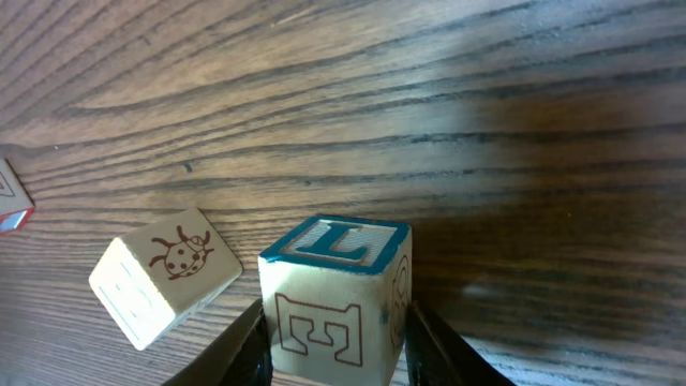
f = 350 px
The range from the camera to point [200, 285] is 109 millimetres.
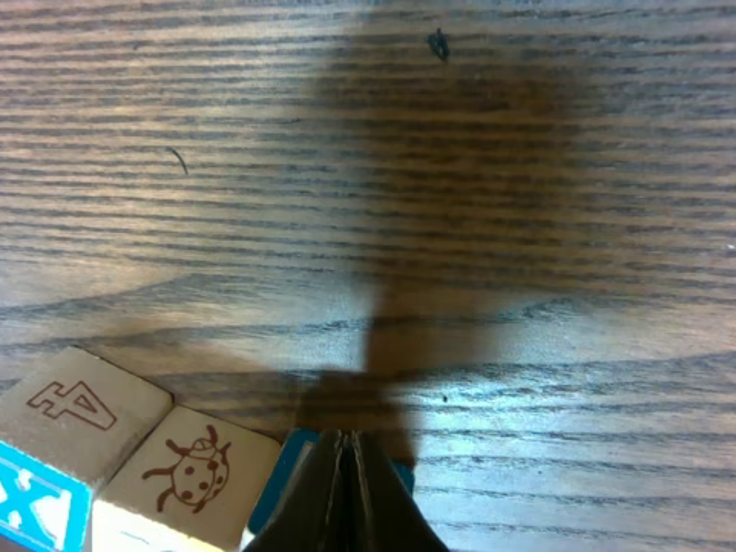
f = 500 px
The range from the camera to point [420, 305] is 98 millimetres.
